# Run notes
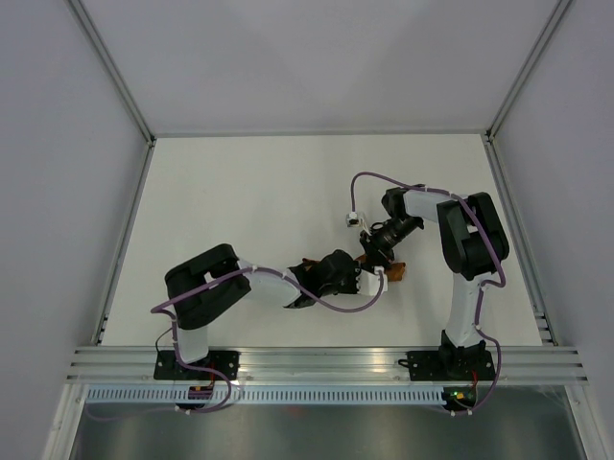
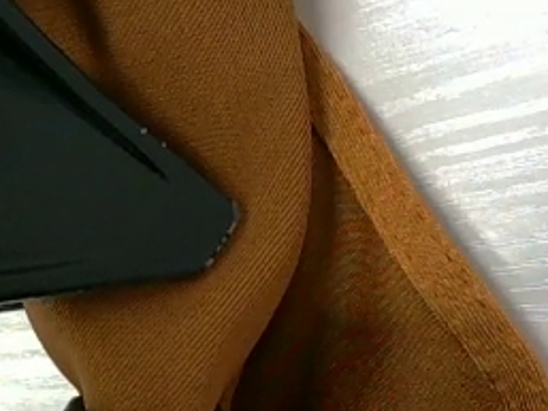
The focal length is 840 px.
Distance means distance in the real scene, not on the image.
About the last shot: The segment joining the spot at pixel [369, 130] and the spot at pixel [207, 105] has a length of 2.4 cm.
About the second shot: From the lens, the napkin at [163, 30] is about 12.5 cm away.
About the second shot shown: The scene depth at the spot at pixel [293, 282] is 13.2 cm.
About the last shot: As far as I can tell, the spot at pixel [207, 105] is 12.4 cm from the camera.
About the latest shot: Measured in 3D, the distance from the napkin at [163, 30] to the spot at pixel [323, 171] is 3.2 cm.
